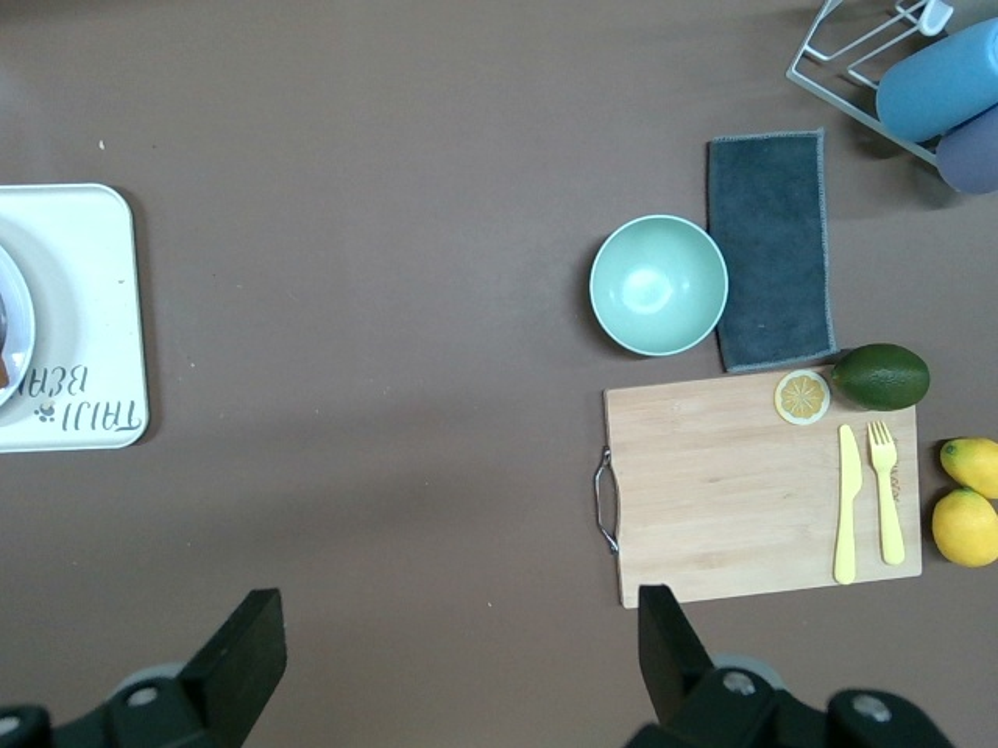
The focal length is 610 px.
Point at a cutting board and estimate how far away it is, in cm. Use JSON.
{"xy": [729, 490], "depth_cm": 63.0}
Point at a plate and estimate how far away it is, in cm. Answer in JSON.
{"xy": [16, 295], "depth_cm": 58.7}
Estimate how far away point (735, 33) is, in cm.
60.2
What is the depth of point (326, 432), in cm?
62.2
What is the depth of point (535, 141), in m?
0.60
